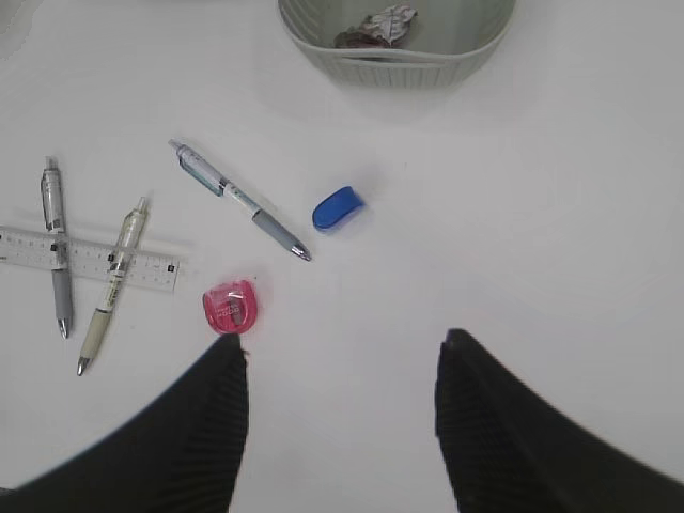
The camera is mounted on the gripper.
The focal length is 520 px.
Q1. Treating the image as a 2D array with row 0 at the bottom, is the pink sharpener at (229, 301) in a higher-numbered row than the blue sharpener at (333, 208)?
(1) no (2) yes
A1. 1

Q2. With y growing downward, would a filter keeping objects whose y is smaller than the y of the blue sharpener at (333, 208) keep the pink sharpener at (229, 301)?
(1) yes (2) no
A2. 2

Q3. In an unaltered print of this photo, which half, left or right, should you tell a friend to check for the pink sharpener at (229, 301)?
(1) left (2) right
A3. 1

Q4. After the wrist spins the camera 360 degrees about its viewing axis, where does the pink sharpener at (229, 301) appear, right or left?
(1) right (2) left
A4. 2

